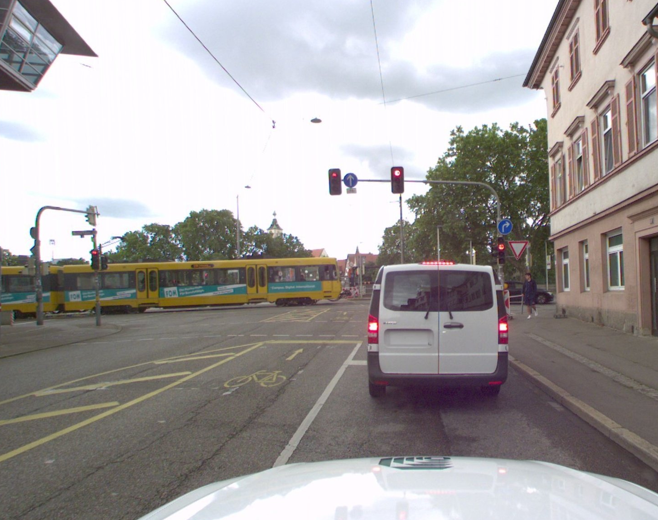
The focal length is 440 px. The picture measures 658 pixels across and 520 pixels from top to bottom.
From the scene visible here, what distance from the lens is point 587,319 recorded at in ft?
45.5

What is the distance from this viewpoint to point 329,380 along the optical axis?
725cm

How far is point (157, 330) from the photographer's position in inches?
705

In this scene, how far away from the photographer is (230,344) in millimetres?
12125

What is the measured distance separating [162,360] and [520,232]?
43.8 metres

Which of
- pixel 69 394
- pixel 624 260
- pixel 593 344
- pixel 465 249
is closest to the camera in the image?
pixel 69 394

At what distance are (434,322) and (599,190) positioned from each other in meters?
10.7

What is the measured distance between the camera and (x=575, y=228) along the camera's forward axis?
14.7m

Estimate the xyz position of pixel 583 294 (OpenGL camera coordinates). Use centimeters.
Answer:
(915, -117, -1438)

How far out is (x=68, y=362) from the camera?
35.6ft

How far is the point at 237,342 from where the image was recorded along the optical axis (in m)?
12.4

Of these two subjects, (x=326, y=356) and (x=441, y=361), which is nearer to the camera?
(x=441, y=361)

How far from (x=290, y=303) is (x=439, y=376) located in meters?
27.7

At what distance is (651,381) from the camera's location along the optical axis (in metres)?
5.82

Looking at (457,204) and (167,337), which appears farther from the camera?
(457,204)

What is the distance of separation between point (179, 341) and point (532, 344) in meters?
9.80

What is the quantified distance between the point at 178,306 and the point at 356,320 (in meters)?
18.3

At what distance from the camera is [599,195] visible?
41.6 feet

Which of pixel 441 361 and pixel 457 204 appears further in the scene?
pixel 457 204

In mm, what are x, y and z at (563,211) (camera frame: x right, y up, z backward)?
(9467, 1930, -16441)

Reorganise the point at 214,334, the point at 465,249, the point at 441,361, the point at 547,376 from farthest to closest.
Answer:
the point at 465,249 > the point at 214,334 > the point at 547,376 > the point at 441,361

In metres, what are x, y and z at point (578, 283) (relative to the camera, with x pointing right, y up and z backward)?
(9.22, -0.82, -14.76)

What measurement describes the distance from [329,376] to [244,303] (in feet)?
86.2
